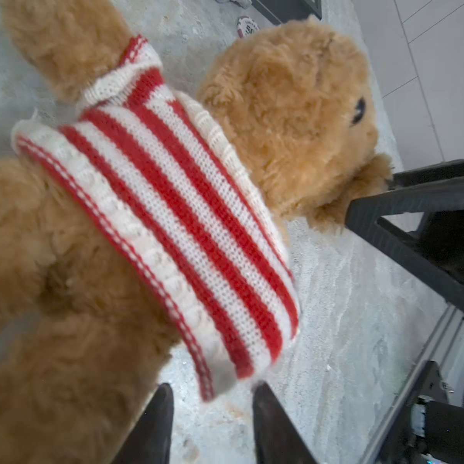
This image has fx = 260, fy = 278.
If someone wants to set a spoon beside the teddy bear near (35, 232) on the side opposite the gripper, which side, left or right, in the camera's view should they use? left
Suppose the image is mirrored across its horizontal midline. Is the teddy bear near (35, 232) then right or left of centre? left
